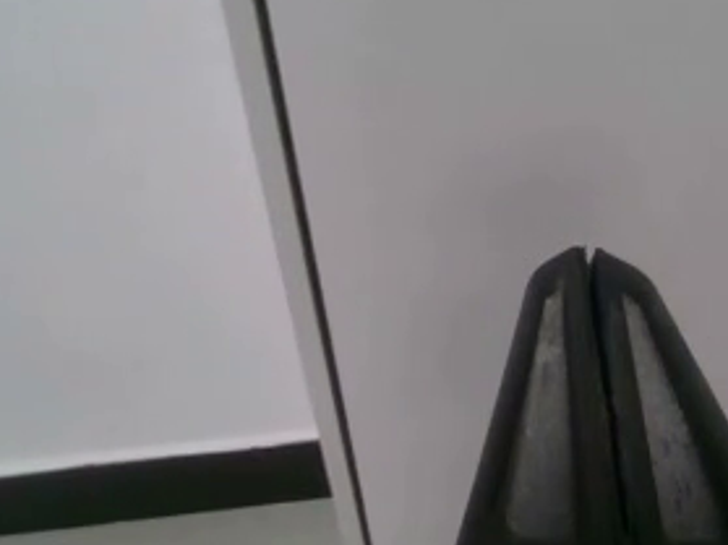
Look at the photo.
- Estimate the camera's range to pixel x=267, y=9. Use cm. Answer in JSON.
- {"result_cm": 23.3}
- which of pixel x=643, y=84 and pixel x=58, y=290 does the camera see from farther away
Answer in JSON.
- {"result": "pixel x=58, y=290"}
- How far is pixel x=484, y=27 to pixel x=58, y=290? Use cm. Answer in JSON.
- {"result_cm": 45.0}
